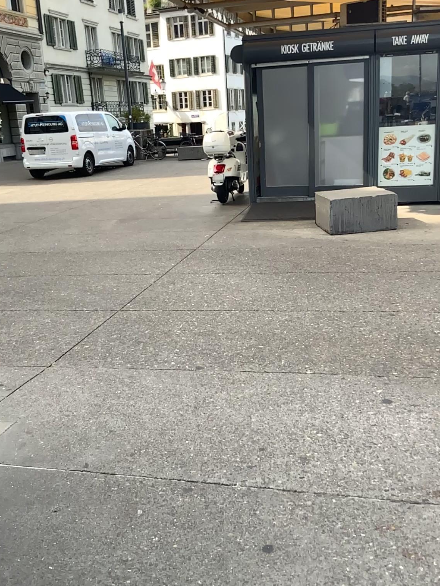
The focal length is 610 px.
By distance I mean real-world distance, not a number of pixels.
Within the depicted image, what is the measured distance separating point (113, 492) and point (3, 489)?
0.46 meters

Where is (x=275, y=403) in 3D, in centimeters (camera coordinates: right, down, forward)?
(28, 56, 312)

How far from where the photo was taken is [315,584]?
192 centimetres

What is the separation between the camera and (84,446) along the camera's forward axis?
2.81 meters

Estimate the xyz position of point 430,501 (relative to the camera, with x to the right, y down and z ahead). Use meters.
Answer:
(0.78, 0.77, 2.27)

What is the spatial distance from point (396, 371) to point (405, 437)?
2.35ft

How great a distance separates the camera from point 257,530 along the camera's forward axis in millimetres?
2185

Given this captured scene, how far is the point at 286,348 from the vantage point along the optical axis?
3.82m

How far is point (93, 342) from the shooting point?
163 inches

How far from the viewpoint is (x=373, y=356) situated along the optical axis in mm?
3582

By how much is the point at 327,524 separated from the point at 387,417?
2.73 ft

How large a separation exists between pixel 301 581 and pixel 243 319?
8.33 ft

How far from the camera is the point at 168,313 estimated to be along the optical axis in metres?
4.61

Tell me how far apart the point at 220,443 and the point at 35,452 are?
0.83m

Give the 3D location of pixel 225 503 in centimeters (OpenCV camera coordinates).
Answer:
(2, 80, 234)

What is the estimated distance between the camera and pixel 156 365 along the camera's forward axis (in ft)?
12.1

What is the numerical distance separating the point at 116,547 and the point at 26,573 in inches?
11.7

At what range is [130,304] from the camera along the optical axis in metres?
4.88
